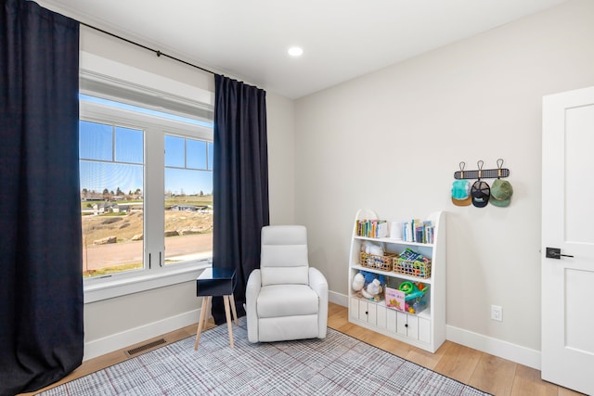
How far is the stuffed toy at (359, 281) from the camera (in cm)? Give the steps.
Opposite edges: (360, 272), (356, 292)
Physical size ~ 19.6 cm
Size in pixels = sqrt((360 - 356)**2 + (292 - 272)**2) = 20 px
Focal length ~ 290 px
Depth = focal length * physical size / size in pixels = 290 * 19.6 / 20 = 284.2 cm
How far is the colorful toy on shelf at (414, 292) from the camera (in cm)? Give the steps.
Opposite edges: (398, 289), (427, 289)
Physical size ~ 25.7 cm
Size in pixels = 427 - 398 = 29 px
Depth = focal length * physical size / size in pixels = 290 * 25.7 / 29 = 257.0 cm
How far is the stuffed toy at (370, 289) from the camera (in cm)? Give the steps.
Opposite edges: (375, 278), (375, 301)
Physical size ~ 21.7 cm
Size in pixels = 301 - 278 = 23 px
Depth = focal length * physical size / size in pixels = 290 * 21.7 / 23 = 273.6 cm
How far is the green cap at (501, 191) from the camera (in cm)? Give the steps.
Opposite edges: (501, 178), (501, 207)
Physical size ~ 21.8 cm
Size in pixels = 207 - 178 = 29 px
Depth = focal length * physical size / size in pixels = 290 * 21.8 / 29 = 218.0 cm
